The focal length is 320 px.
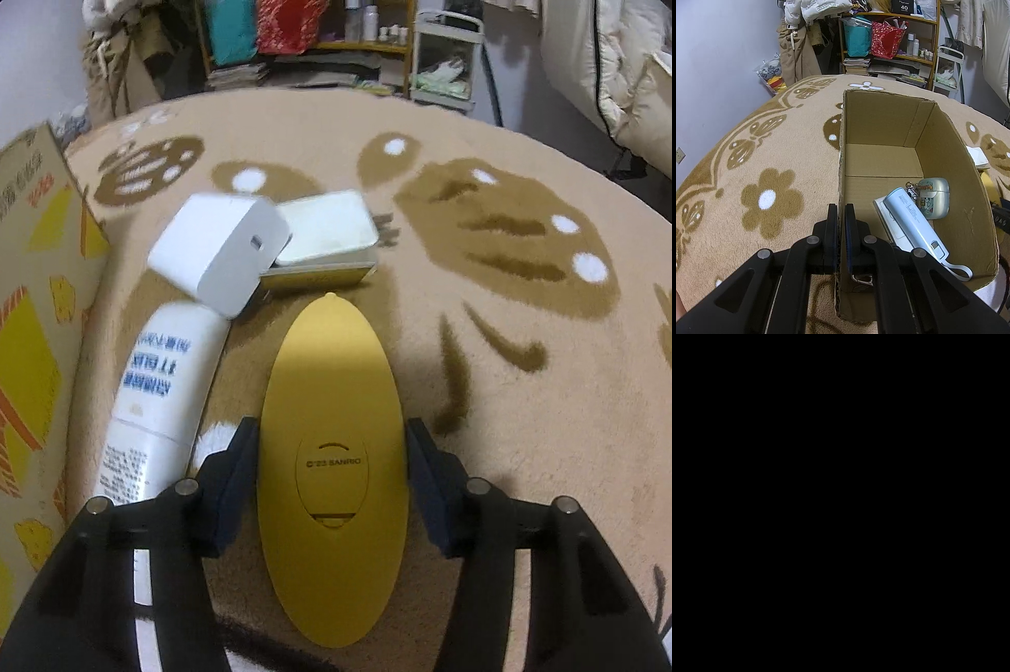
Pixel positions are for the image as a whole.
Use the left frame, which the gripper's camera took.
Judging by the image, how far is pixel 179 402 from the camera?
4.17 inches

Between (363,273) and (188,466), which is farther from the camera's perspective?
(363,273)

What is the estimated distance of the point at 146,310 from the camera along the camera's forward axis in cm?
14.9

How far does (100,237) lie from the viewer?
157mm

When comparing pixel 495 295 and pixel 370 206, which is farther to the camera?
pixel 370 206

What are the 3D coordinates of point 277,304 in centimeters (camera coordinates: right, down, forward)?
(-2.8, -1.6, 15.2)

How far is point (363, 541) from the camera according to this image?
0.09 meters

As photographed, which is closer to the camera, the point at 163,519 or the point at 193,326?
the point at 163,519

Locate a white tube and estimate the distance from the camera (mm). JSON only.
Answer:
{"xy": [162, 388], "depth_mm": 108}

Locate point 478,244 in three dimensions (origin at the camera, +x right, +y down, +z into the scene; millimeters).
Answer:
(84, -54, 169)

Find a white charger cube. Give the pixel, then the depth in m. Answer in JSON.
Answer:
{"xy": [222, 253], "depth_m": 0.118}

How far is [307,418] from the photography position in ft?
0.37

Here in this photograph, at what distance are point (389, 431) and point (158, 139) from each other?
1.164 feet

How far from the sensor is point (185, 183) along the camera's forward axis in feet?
0.66

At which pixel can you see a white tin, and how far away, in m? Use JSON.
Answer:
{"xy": [327, 233], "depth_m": 0.147}

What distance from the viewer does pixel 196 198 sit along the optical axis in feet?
0.49

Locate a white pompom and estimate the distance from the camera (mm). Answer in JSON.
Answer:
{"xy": [213, 440], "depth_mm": 119}

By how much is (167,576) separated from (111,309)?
6.16 inches

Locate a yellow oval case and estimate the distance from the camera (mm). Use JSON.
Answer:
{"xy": [332, 403], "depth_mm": 114}

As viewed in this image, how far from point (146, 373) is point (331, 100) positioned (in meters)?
0.35

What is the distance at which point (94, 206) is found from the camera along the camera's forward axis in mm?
199

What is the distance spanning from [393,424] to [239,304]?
8.1cm
